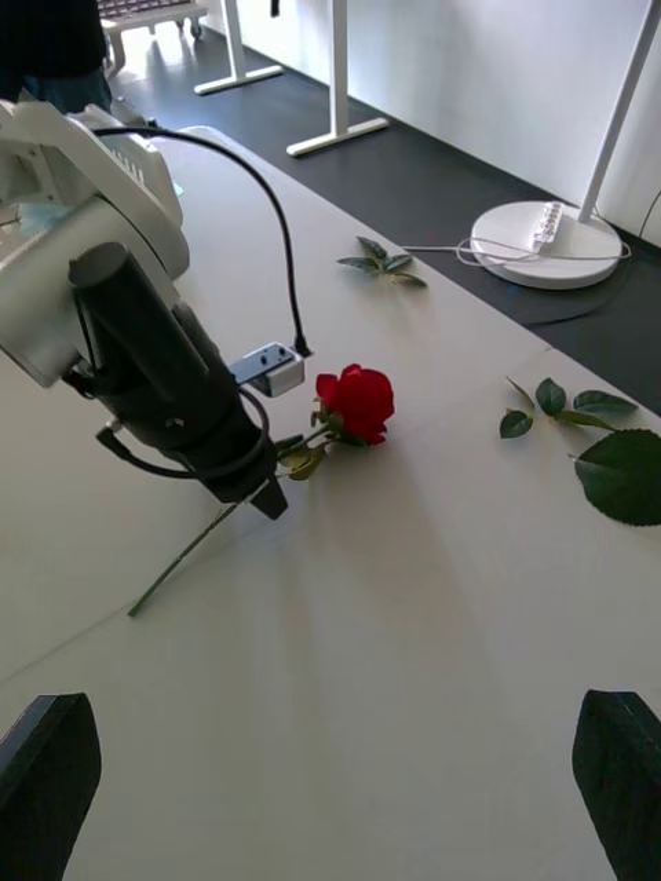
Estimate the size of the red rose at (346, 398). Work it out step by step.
True size ≈ 7.7 cm
Edges: (316, 388), (392, 414)
Size in pixels = √((392 − 316)² + (414 − 388)²) = 80 px
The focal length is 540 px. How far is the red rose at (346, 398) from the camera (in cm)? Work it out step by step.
Distance from the camera = focal length × true size / size in pixels = 540 × 7.7 / 80 = 52.0 cm
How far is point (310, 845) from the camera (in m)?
0.34
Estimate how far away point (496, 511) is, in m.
0.50
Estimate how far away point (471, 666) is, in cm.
41.0
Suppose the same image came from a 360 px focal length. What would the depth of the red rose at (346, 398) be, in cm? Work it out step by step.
Distance from the camera = focal length × true size / size in pixels = 360 × 7.7 / 80 = 34.6 cm
